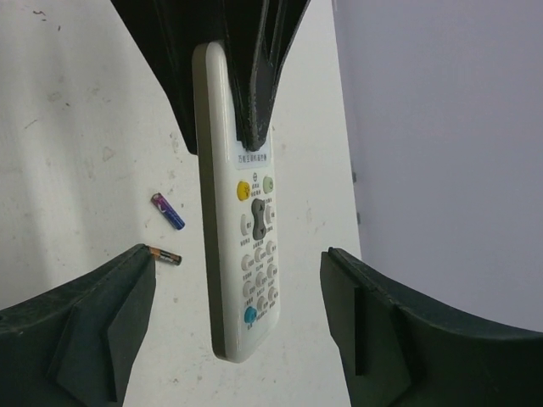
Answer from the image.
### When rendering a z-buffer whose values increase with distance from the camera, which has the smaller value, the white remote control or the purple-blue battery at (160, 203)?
The white remote control.

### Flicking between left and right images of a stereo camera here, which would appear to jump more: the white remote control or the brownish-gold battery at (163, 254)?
The white remote control.

